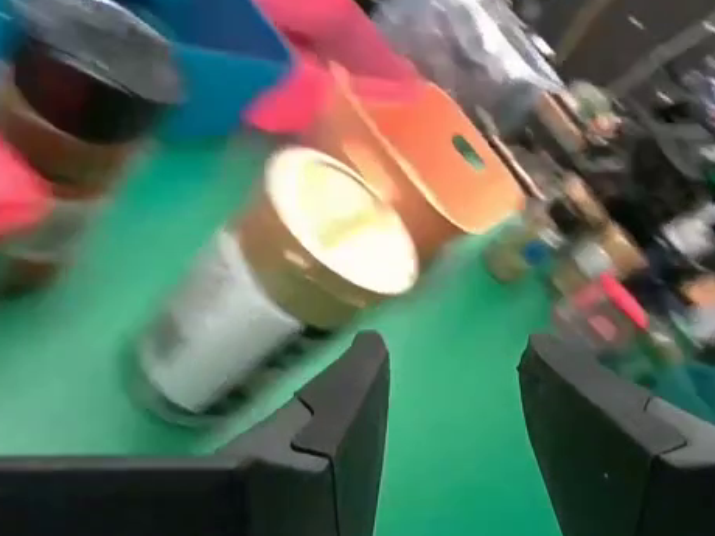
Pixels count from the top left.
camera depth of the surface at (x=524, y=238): 0.494m
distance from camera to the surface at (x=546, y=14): 3.227m
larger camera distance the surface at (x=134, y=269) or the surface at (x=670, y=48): The surface at (x=670, y=48)
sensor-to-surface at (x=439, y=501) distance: 0.272m
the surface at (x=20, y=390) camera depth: 0.178m
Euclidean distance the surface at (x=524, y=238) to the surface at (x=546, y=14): 3.375m
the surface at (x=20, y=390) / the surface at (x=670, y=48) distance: 3.901m
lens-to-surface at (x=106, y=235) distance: 0.236m
